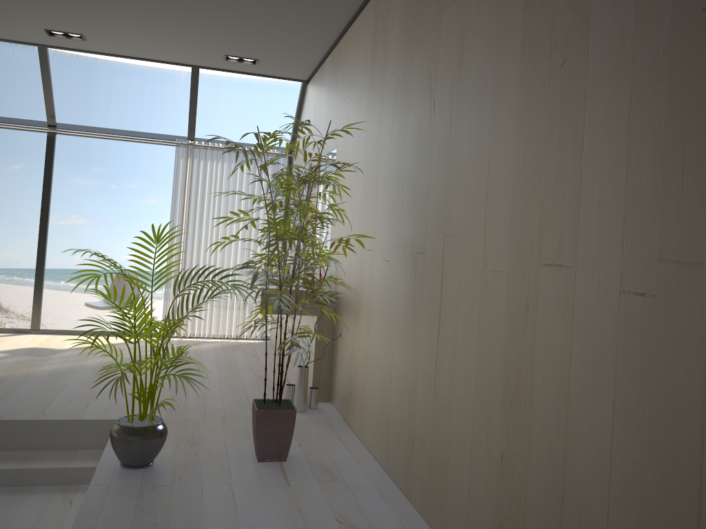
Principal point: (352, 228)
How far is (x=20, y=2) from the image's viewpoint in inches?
180

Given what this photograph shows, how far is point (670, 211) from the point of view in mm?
1332

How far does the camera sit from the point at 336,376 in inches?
163

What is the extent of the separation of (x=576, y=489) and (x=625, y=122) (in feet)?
3.08

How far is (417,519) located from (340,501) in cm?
34

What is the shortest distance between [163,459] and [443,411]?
1.46 metres

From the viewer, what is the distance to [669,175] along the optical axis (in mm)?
1345

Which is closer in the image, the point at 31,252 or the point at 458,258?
the point at 458,258

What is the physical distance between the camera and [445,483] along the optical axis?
234cm

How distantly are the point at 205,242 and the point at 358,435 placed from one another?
11.6 feet

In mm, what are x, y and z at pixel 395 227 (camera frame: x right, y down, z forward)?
(219, -1, 3154)

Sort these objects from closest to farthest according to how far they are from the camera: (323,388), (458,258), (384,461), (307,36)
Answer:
(458,258), (384,461), (323,388), (307,36)

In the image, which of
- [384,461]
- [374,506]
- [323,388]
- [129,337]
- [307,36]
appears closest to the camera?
[374,506]

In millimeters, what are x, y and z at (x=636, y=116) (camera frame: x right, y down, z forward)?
(678, -268, 1461)

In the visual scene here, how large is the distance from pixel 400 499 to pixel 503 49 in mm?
1928

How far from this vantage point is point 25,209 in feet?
49.5

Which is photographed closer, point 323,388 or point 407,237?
point 407,237

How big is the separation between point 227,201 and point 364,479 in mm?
4188

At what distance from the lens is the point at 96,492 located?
2.54m

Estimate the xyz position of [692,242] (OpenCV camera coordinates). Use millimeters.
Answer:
(705, 31, 1267)

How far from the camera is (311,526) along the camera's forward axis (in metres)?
2.37

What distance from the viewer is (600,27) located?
1.62m

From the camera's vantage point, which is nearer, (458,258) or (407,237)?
(458,258)
